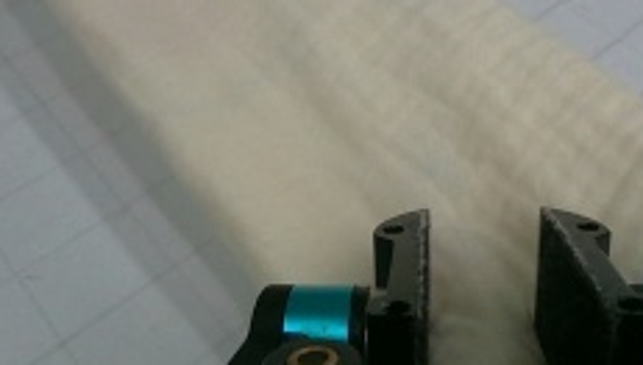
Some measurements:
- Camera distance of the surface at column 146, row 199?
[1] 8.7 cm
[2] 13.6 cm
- 2
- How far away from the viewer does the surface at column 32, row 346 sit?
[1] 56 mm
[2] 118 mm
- 2
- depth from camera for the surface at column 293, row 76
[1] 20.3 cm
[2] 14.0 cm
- 2
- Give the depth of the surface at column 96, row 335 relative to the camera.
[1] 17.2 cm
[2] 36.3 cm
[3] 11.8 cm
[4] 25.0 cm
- 3
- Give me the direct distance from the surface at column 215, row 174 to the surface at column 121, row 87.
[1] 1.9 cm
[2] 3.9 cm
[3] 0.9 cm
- 2
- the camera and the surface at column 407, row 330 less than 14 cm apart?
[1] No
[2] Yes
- 2
